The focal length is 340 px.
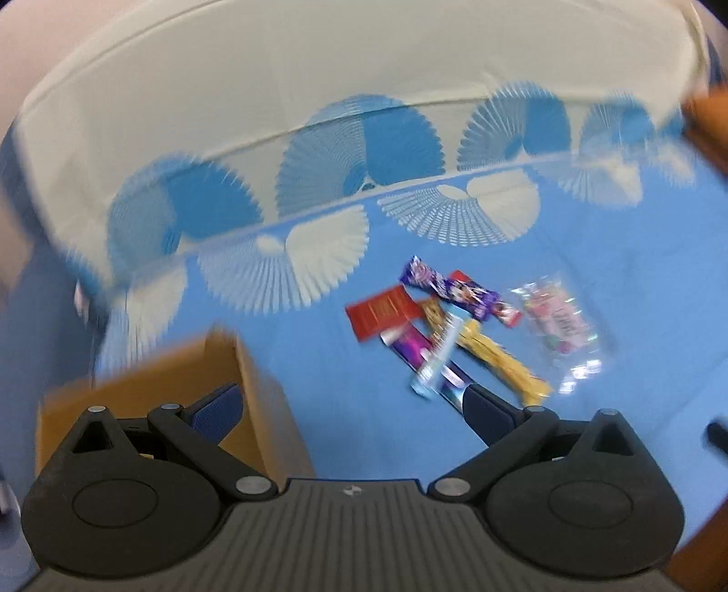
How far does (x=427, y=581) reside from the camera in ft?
0.12

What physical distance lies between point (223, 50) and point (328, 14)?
13.8 cm

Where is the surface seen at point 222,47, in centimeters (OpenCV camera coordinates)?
(-16.3, -31.4, 30.3)

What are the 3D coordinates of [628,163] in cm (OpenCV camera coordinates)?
(57.4, -29.6, 49.1)

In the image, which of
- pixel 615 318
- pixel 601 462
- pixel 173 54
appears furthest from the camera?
pixel 615 318

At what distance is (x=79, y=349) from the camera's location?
1.254 feet

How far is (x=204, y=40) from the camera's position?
0.946ft

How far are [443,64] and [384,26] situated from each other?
10.5 cm

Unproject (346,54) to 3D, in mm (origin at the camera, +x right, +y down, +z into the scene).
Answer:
(-12, -323, 353)

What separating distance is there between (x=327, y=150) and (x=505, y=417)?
16.98 inches

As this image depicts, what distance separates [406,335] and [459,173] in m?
0.30

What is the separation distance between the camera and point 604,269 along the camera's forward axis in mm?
388

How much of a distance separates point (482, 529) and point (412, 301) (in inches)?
14.57

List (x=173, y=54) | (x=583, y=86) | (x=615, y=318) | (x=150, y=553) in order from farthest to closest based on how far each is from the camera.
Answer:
(x=583, y=86), (x=615, y=318), (x=173, y=54), (x=150, y=553)

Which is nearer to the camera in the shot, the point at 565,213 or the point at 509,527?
the point at 509,527

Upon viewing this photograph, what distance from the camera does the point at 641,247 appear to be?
0.39 m

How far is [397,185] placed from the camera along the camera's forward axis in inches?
19.91

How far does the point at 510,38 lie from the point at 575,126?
0.23m

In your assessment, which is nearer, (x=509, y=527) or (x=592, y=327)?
(x=509, y=527)

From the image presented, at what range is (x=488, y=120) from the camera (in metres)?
0.46

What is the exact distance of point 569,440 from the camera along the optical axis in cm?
7.8

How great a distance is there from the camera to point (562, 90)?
43.3 cm
